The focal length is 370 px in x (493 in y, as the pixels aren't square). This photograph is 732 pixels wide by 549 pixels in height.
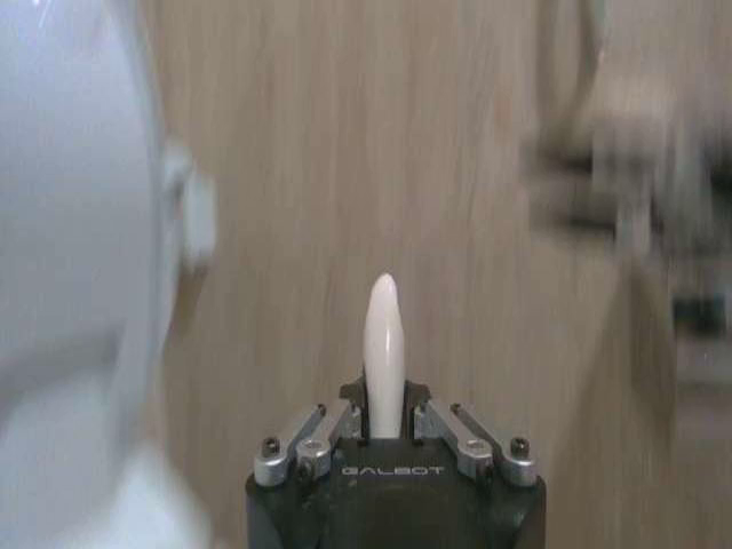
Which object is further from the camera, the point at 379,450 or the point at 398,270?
the point at 398,270

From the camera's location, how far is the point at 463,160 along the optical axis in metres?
0.44

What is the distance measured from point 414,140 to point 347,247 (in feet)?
0.45

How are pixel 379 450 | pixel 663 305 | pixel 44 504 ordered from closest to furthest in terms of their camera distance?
pixel 379 450 → pixel 44 504 → pixel 663 305

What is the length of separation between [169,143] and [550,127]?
55.9 centimetres

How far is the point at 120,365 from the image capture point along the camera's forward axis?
0.779ft

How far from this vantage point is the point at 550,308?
16.43 inches

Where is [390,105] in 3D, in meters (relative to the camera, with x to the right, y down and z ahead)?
(0.030, -0.166, 0.471)

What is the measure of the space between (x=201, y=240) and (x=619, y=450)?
1.927 ft

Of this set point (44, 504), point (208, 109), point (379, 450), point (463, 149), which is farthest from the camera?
point (208, 109)

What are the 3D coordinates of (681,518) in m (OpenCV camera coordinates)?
(0.329, 0.187, 0.385)

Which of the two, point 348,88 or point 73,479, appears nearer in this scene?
point 73,479

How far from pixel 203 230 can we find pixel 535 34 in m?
0.49

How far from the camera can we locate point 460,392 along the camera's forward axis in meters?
0.46

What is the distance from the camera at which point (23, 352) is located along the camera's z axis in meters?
0.19

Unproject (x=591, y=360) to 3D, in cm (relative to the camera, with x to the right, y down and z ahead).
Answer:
(24.7, 6.6, 40.5)

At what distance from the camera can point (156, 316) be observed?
0.25m

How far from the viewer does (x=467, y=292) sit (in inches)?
17.69

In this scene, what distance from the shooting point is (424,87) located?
1.493 feet

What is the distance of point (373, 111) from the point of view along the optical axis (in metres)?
0.48

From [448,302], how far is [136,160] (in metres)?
0.34

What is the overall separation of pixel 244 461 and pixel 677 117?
2.076ft

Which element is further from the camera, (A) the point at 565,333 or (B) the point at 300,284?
(B) the point at 300,284
